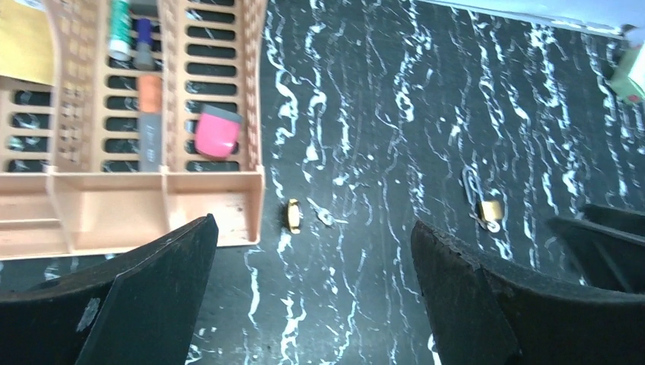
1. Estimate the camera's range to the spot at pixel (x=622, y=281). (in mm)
About 257 millimeters.
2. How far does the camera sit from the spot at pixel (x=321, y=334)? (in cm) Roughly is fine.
Approximately 37 centimeters.
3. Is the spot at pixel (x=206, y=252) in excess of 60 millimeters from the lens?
Yes
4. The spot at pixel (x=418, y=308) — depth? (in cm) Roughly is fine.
About 41 centimeters.
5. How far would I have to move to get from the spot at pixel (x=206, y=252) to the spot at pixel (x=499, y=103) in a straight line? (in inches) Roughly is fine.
It comes to 21 inches.
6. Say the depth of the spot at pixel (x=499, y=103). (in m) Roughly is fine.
It's about 0.52 meters away.
